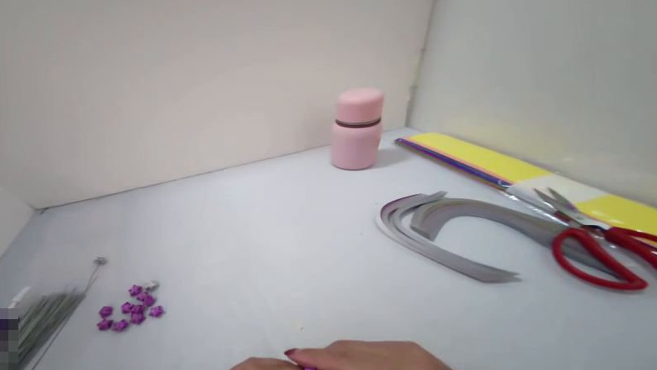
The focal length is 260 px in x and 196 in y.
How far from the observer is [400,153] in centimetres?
57.6

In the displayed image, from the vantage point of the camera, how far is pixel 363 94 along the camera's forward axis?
1.402ft

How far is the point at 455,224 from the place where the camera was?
0.397 metres

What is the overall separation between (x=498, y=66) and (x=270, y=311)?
596 mm

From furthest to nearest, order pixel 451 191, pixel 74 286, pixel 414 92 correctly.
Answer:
pixel 414 92
pixel 451 191
pixel 74 286

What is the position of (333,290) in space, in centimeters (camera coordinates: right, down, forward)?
(0.1, 14.9, 28.7)

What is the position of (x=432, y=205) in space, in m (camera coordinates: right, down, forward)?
(0.129, 0.038, 0.417)

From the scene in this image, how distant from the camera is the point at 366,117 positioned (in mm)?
432

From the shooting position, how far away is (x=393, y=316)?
0.276 metres

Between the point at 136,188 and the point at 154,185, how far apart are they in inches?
1.48

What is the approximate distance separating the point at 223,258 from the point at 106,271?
6.27 inches

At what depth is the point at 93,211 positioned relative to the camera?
358 mm

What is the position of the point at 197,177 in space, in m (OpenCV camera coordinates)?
(-0.266, -0.023, 0.480)

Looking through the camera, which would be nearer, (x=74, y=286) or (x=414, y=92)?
(x=74, y=286)

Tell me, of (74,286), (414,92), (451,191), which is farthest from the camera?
(414,92)

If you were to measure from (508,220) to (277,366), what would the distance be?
35.7 centimetres

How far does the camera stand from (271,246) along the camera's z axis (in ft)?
1.075

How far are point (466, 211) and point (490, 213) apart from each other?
1.02 inches

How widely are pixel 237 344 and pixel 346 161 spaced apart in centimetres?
39.4

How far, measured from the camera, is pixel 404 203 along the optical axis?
0.409 m

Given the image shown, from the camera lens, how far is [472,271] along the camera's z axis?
1.078 ft

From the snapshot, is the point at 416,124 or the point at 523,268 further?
the point at 416,124
